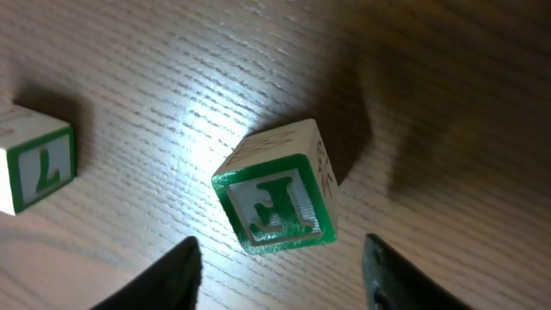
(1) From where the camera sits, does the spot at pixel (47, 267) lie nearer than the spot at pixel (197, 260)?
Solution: no
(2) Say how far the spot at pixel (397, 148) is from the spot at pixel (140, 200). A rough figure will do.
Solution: Close to 111 millimeters.
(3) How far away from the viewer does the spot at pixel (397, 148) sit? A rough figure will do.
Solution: Looks like 103 millimeters.
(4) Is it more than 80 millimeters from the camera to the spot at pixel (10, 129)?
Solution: yes
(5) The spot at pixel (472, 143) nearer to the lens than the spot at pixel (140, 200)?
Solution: yes
